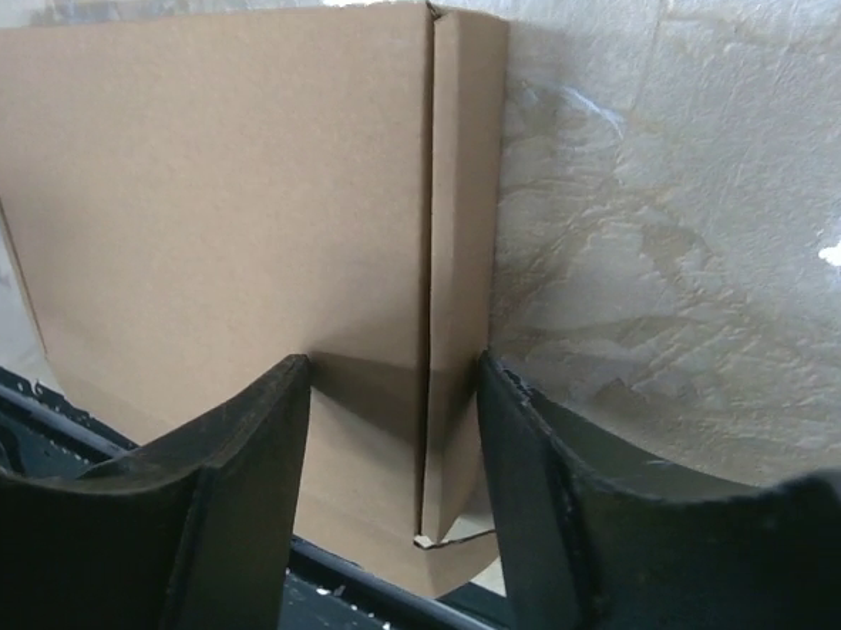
You're trying to reach the box at <232, 192>. Move left or right? Left.
How much approach distance remains between the fingertips and the box at <232, 192>, in centimeters? 3.1 centimeters.
